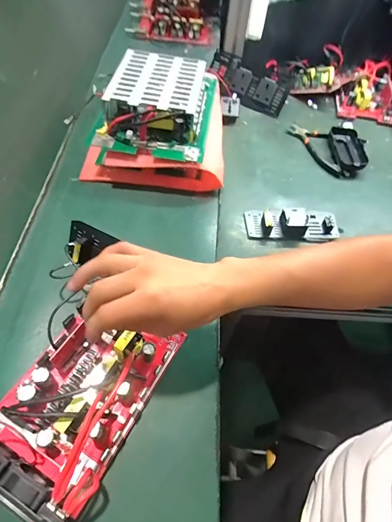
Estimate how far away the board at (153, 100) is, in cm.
52.0
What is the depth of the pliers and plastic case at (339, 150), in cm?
59.1
